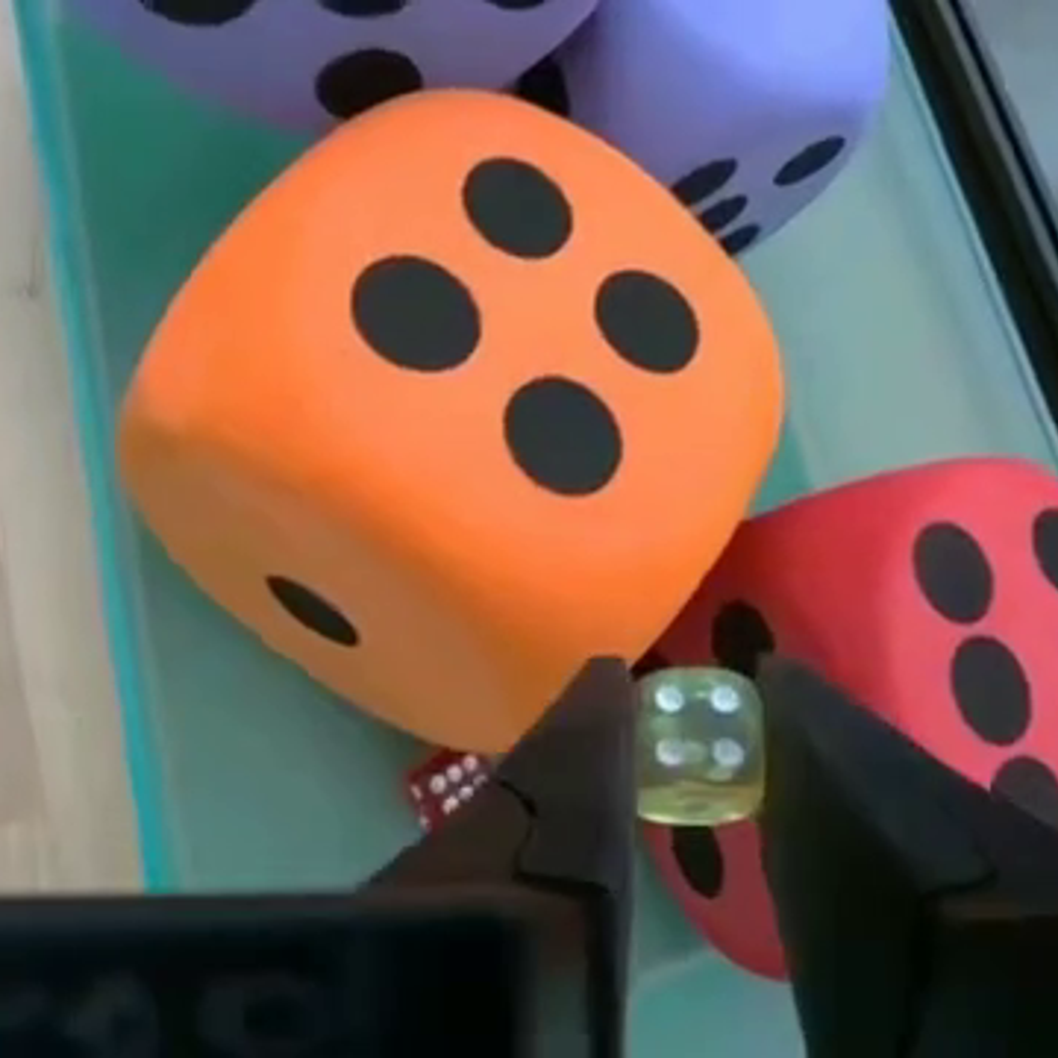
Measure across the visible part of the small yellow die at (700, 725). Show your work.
Physical span ≈ 1.6 cm
Edge pixels: (700, 668), (700, 827)
Span in the image = 827 - 668 = 159 px
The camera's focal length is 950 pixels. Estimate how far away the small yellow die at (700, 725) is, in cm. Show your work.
Distance from the camera = focal length · physical span / span in the image = 950 · 1.6 / 159 = 9.6 cm
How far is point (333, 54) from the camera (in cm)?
14.0
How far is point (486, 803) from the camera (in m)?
0.070
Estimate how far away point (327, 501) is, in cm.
11.3
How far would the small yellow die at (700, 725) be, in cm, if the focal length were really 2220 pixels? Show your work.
Distance from the camera = focal length · physical span / span in the image = 2220 · 1.6 / 159 = 22.3 cm
